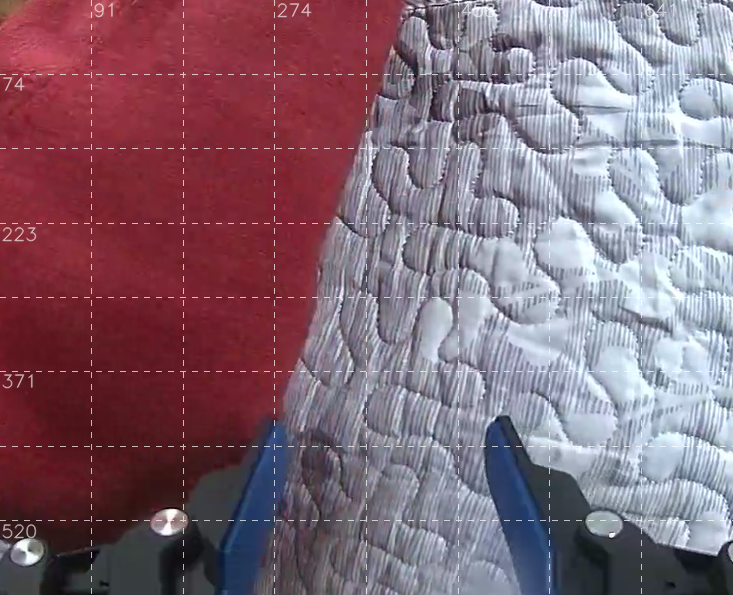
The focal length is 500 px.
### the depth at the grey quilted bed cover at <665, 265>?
0.178 m

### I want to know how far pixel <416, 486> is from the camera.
0.212 m

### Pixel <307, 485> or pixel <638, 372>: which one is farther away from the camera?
pixel <307, 485>

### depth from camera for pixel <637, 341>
0.180 m

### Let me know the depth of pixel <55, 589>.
0.061 m

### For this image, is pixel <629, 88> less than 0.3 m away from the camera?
yes

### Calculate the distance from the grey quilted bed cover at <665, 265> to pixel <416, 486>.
0.145 m

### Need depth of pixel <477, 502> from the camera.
0.198 m

